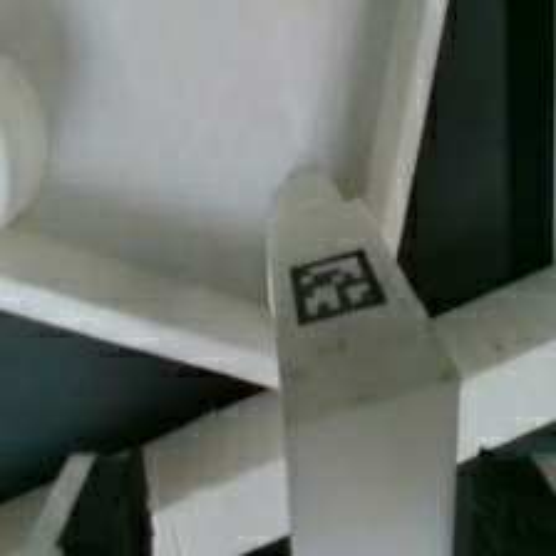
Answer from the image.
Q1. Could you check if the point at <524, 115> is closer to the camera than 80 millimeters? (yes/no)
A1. No.

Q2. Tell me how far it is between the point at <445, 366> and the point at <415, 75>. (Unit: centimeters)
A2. Approximately 7 centimeters.

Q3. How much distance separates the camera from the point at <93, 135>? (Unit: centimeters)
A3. Approximately 14 centimeters.

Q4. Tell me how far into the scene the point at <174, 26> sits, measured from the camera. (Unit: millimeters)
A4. Approximately 138 millimeters.

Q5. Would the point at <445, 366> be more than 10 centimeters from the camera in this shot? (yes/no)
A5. No.

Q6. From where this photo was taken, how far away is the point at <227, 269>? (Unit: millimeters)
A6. Approximately 157 millimeters.

